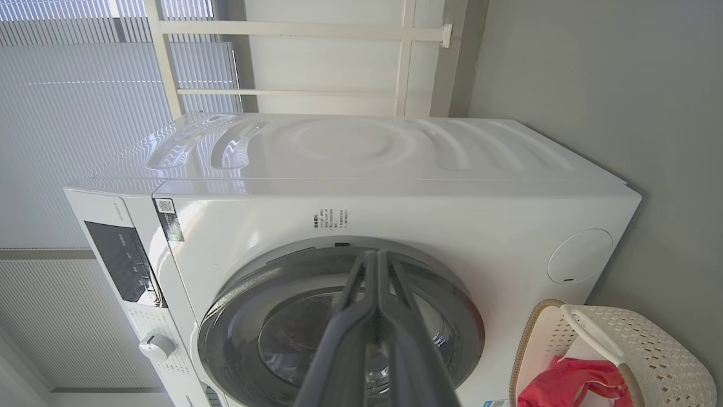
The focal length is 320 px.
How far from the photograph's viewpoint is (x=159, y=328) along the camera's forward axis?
496 mm

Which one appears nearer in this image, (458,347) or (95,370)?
(458,347)

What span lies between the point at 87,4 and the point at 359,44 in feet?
2.888

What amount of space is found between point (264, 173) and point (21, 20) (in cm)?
126.6

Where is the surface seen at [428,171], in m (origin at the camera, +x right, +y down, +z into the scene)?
(0.094, -0.045, 0.444)

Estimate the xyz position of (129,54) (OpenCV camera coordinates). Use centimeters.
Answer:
(-78.3, -50.3, 105.3)

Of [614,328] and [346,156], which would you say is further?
[346,156]

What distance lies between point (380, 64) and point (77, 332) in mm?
2057

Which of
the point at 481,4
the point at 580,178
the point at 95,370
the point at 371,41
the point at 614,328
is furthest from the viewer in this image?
the point at 95,370

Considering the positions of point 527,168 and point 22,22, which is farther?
point 22,22

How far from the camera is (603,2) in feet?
1.617

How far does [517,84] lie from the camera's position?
0.765 m

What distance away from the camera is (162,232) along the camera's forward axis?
0.408 meters

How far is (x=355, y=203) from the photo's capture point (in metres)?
0.396

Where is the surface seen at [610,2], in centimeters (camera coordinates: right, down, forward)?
(39.4, -31.7, 47.6)

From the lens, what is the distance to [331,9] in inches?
38.12

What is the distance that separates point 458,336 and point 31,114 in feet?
5.260

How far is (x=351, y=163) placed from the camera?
455 millimetres

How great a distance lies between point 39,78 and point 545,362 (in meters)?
1.705

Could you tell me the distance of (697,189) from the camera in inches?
14.06

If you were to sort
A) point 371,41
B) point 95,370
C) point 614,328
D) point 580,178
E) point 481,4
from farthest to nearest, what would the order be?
point 95,370, point 371,41, point 481,4, point 580,178, point 614,328

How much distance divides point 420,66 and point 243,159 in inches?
32.14

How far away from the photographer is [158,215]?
1.298ft
